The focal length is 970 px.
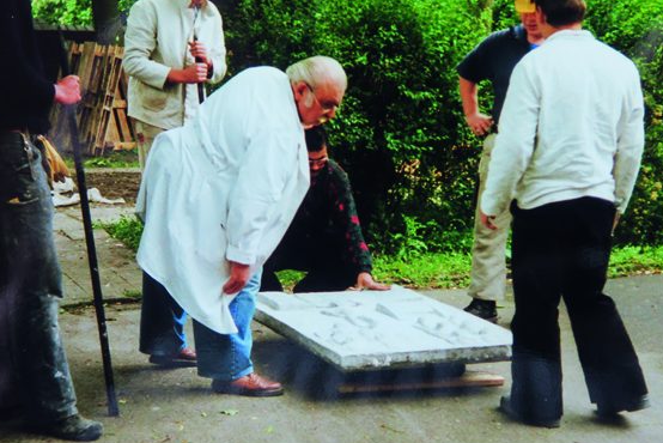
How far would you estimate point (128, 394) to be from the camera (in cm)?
487

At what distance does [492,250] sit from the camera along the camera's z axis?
639cm

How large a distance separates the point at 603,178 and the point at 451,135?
12.8ft

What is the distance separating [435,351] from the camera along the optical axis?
4811 mm

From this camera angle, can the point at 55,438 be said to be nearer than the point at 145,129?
Yes

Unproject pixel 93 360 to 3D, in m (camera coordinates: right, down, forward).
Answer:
(-1.30, 0.76, 5.36)

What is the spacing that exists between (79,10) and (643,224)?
24.0 meters

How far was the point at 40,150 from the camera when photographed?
4168 mm

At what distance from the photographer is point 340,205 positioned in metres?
5.78

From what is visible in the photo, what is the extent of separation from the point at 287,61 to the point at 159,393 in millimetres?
4415

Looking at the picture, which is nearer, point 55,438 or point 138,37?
point 55,438

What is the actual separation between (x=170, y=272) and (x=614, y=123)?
219cm

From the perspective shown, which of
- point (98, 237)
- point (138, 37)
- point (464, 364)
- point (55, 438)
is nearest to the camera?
point (55, 438)

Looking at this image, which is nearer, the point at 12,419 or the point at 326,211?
the point at 12,419

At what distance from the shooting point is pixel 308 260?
6.01 meters

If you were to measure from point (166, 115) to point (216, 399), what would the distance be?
84.6 inches

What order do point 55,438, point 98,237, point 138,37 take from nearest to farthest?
point 55,438 → point 138,37 → point 98,237

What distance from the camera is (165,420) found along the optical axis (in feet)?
14.8

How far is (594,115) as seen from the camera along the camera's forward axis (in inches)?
176

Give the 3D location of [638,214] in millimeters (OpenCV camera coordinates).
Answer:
(2969, -63, 9310)

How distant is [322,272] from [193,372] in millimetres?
1162

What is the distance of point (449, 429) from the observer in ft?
14.9

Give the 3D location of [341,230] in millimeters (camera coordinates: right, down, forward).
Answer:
(61, 53, 5806)
